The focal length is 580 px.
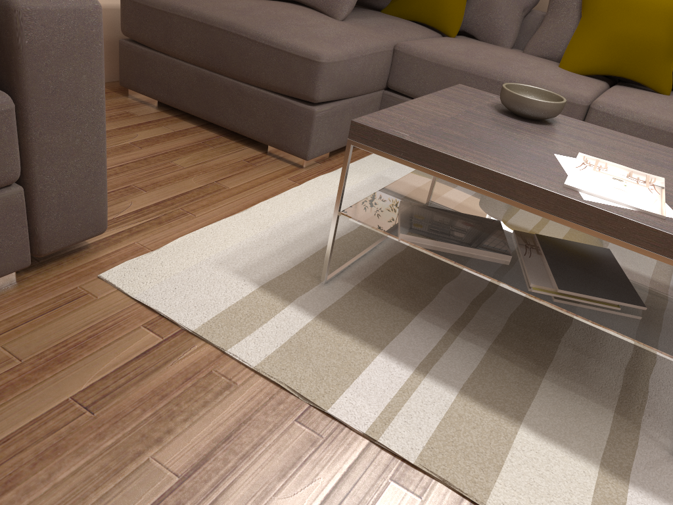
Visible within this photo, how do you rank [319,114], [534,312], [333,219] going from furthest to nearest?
1. [319,114]
2. [534,312]
3. [333,219]

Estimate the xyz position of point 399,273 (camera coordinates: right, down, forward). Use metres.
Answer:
(0.22, 0.07, 2.05)

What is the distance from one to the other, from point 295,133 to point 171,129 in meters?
0.67

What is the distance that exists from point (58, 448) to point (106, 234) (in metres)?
0.90

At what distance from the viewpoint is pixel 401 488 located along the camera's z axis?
127 centimetres

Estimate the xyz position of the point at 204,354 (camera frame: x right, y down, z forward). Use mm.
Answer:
(-348, 266, 1530)

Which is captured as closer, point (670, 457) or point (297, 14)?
point (670, 457)

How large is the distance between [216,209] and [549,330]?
50.3 inches

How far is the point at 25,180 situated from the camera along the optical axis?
5.05ft

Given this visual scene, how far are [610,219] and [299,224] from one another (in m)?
1.16

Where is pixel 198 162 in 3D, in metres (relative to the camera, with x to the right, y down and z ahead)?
(-0.62, -0.40, 2.59)

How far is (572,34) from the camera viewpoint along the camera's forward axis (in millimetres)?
3163

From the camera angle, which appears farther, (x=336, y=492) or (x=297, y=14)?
(x=297, y=14)

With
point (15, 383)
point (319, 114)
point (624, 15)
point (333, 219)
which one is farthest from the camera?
point (624, 15)

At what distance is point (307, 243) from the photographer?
2118 mm

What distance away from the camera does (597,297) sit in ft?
5.11

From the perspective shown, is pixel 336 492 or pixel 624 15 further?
pixel 624 15

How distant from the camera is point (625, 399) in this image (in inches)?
65.4

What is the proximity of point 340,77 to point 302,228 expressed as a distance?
82 cm

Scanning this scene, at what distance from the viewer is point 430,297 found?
6.39 ft

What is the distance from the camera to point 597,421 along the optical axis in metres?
1.56

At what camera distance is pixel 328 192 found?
253cm

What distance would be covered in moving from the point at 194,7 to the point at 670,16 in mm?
2290
